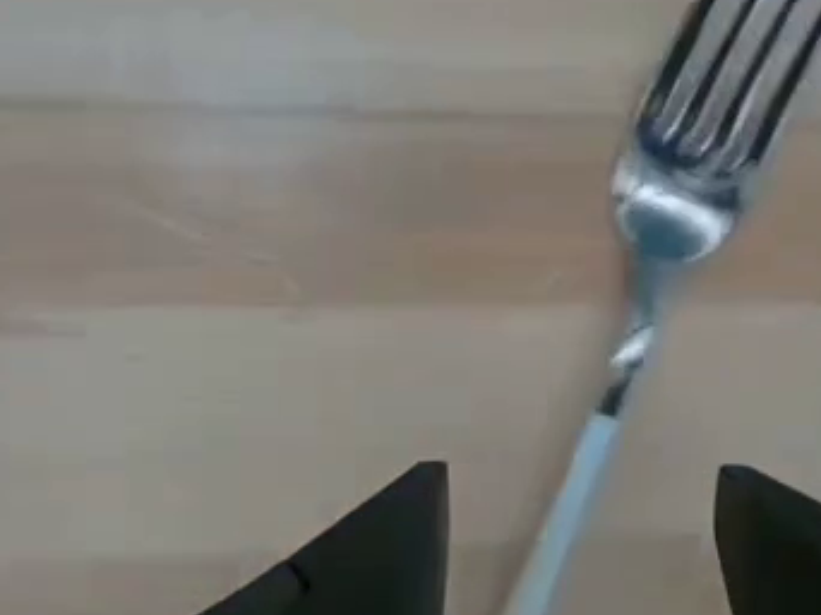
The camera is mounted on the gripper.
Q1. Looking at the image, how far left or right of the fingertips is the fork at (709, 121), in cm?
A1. Right 2.7 cm

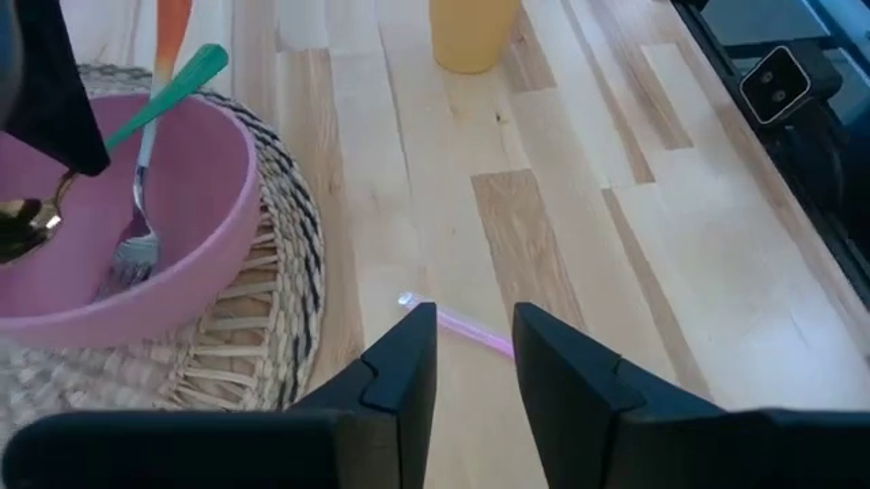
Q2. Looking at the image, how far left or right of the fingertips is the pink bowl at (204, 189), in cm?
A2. Left 14.6 cm

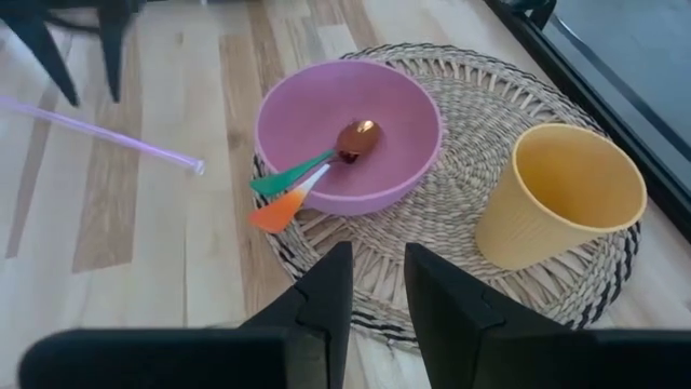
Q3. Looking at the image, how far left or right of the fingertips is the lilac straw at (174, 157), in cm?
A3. Left 18.6 cm

